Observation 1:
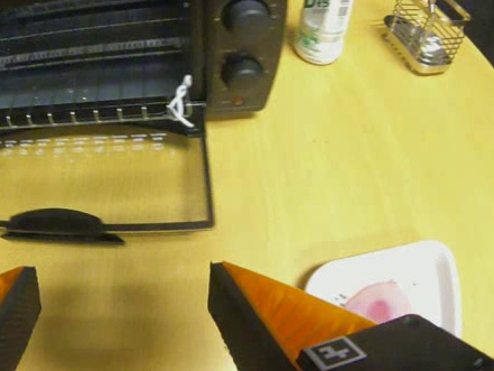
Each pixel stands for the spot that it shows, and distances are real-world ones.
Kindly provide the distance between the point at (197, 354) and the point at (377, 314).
around 15.9 centimetres

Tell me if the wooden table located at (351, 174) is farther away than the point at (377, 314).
yes

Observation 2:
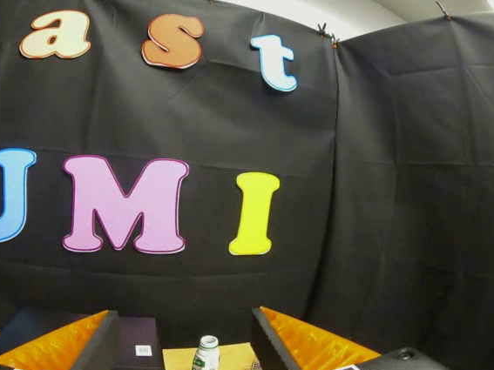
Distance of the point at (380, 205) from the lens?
around 99.9 centimetres

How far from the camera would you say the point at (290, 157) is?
around 101.2 centimetres

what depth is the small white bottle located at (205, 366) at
around 46.5 centimetres

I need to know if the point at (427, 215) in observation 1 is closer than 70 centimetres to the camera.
yes

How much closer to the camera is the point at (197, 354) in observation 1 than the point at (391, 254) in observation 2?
65.6 centimetres

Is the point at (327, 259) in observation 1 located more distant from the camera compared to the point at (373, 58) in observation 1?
no

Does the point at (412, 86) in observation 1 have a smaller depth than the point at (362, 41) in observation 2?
yes

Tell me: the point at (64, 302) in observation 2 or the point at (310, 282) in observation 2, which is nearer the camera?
the point at (64, 302) in observation 2

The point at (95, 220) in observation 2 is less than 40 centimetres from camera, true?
no

